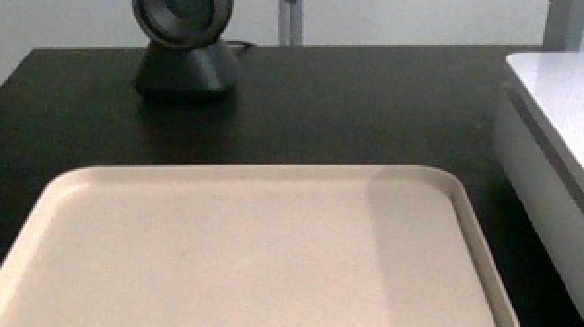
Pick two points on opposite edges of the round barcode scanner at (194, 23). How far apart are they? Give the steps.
True size ≈ 7.8 cm
Endpoints: (141, 25), (227, 23)
Size in pixels = √((227 − 141)² + (25 − 23)²) = 86 px
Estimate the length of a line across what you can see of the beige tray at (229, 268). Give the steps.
True size ≈ 30.0 cm
Endpoints: (0, 268), (493, 268)
Size in pixels = 493 − 0 = 493 px
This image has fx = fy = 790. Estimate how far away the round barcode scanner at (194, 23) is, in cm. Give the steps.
Distance = focal length × true size ÷ size in pixels = 790 × 7.8 ÷ 86 = 71.7 cm
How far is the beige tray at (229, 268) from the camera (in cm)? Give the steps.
Distance = focal length × true size ÷ size in pixels = 790 × 30.0 ÷ 493 = 48.1 cm
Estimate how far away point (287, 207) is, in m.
0.56
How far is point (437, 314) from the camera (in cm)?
45.0
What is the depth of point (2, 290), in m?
0.47
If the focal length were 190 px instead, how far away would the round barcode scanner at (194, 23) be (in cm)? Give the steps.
Distance = focal length × true size ÷ size in pixels = 190 × 7.8 ÷ 86 = 17.2 cm
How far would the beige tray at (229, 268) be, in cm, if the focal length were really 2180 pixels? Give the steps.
Distance = focal length × true size ÷ size in pixels = 2180 × 30.0 ÷ 493 = 132.7 cm
